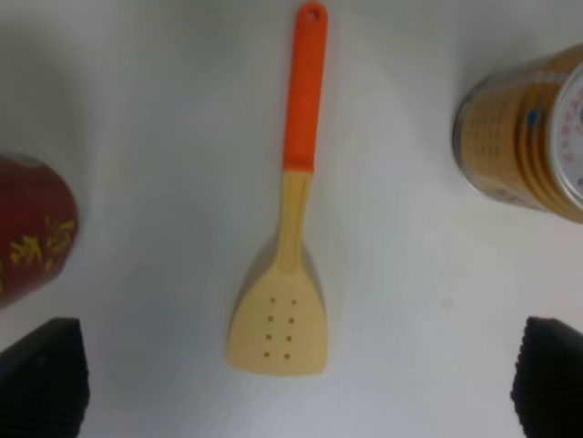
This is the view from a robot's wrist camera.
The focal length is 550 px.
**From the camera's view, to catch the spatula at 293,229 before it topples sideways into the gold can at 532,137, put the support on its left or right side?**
right

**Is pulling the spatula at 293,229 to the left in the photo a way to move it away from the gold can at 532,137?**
yes

